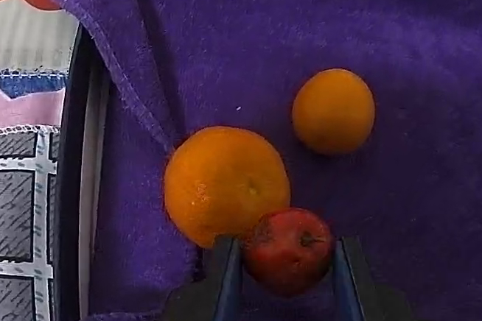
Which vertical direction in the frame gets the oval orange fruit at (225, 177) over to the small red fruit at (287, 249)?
down
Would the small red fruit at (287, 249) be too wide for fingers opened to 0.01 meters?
Yes.
